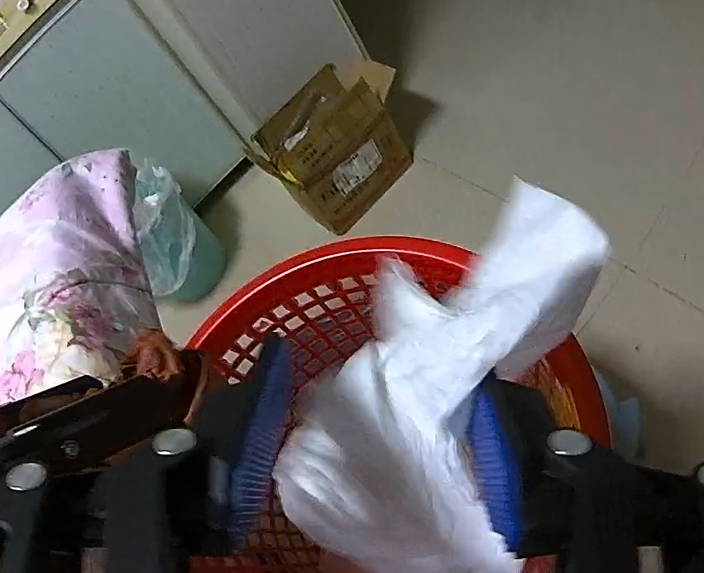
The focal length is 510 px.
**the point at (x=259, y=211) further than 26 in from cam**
Yep.

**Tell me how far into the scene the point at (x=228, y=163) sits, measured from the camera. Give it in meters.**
1.382 m.

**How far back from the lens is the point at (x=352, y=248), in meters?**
0.235 m.

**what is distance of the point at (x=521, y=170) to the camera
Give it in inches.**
40.6 in.

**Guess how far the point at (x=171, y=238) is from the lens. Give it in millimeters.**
1115 mm.

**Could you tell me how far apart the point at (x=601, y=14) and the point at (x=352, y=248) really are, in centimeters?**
135.9 cm.

